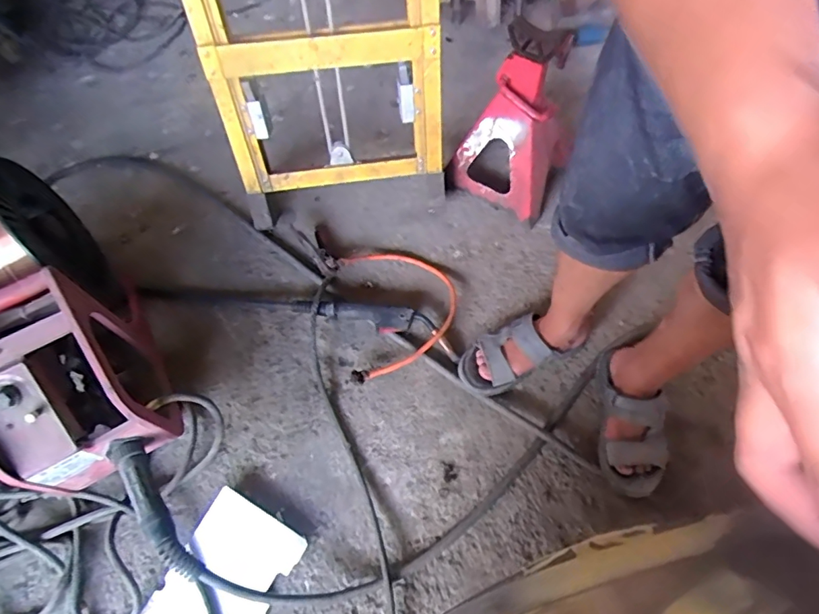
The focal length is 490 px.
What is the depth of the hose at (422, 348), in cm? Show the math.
Edges: (369, 253), (369, 380)
Physical size ≈ 25.4 cm
Size in the image = 380 - 253 = 127 px
Distance = focal length · physical size / size in the image = 490 · 25.4 / 127 = 98.0 cm
